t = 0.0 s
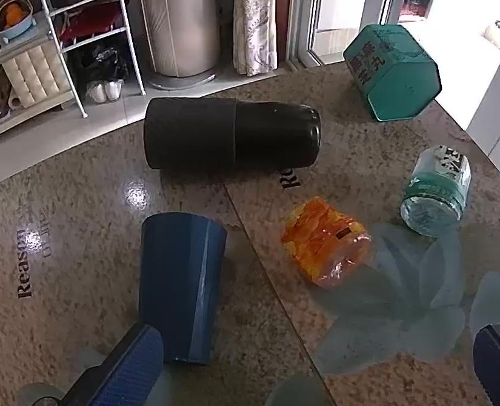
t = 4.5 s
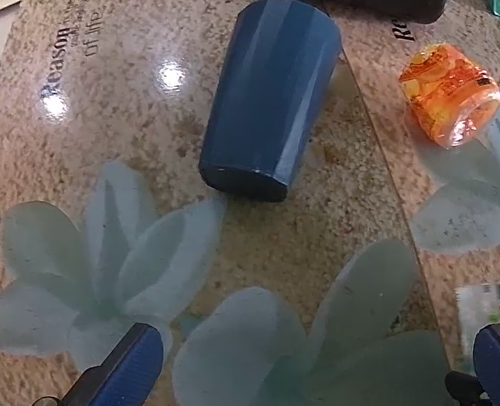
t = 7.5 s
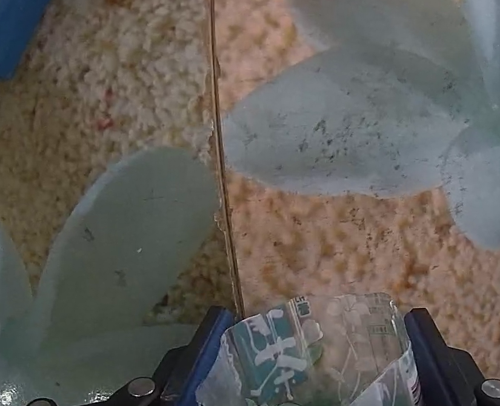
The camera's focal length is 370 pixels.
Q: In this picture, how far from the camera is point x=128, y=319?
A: It's 13.0cm away.
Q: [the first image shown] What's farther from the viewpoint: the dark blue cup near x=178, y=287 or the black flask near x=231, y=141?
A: The black flask is the farther one.
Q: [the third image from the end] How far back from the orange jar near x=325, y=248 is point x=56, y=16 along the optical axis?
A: The gap is 106.3cm.
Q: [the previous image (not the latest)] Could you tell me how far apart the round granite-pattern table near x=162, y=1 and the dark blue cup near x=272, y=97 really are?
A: About 20.1cm, straight-line.
